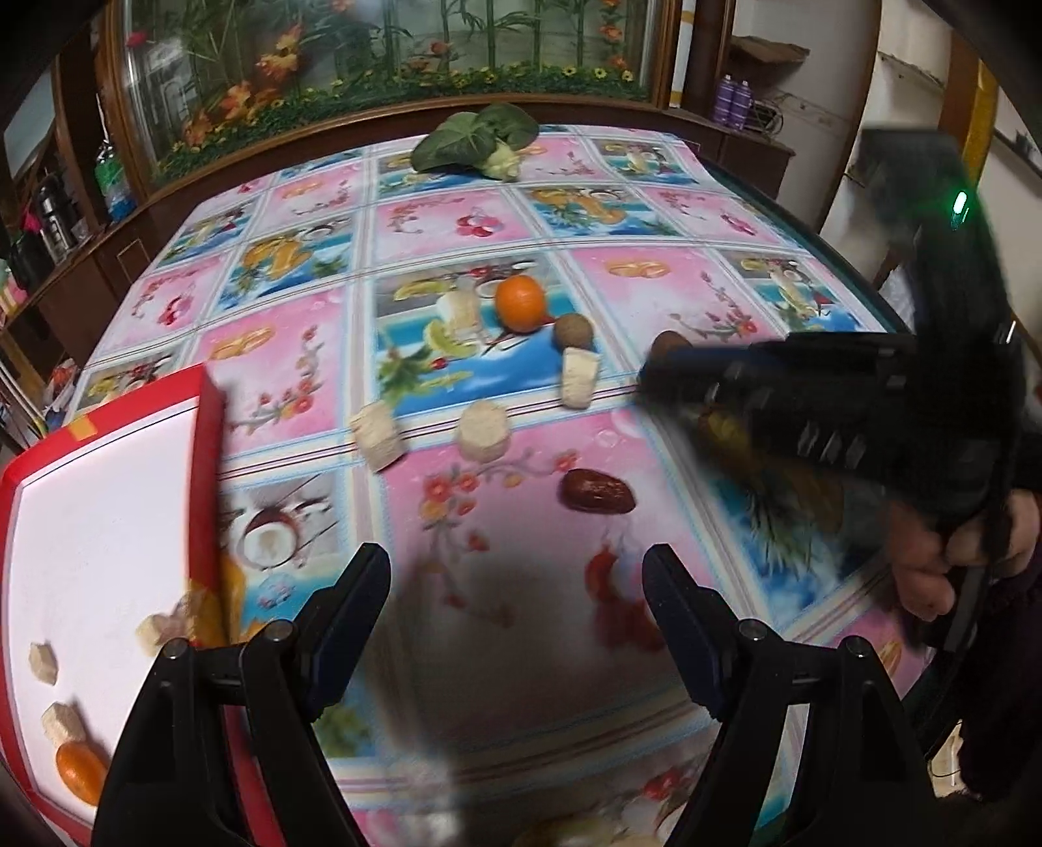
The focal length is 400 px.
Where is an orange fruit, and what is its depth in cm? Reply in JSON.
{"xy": [519, 295], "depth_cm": 20.2}
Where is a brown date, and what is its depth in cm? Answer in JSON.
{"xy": [584, 489], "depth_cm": 15.9}
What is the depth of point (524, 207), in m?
0.32
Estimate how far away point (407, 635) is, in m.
0.13
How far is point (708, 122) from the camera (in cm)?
97.2
